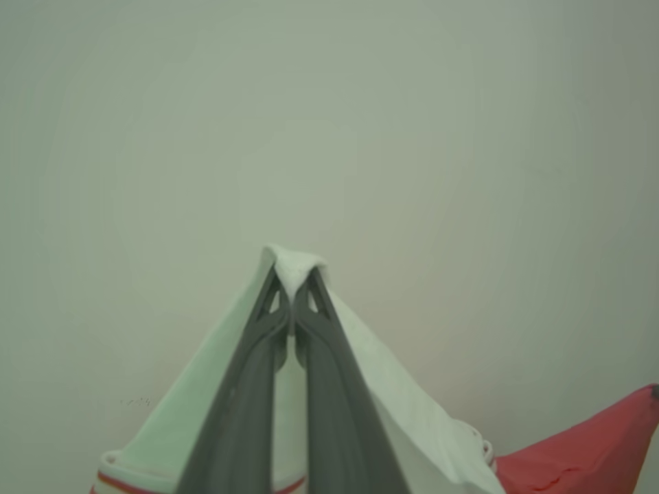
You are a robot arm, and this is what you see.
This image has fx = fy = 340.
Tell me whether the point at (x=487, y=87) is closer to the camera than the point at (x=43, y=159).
No
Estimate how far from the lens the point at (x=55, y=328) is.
207 millimetres
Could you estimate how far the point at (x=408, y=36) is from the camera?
382 millimetres
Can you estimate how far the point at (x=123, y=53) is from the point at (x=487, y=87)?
398 millimetres
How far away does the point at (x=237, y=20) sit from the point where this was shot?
316 millimetres
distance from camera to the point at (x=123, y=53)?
283 millimetres
